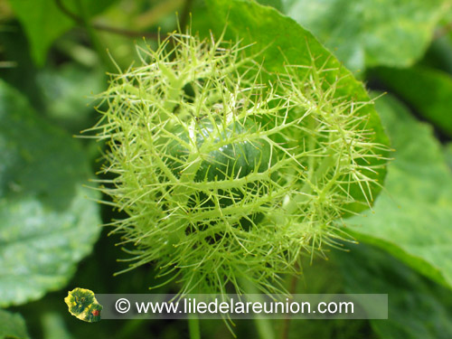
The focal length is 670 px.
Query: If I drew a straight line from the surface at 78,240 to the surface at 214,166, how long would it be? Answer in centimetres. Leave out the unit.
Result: 3.7
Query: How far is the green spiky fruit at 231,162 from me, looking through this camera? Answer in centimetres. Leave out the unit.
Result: 8.8
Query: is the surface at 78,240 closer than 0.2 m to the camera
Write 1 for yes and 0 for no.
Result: 1
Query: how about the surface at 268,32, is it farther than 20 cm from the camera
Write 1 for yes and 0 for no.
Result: 0
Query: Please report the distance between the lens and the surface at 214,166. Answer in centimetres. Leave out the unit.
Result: 8.8
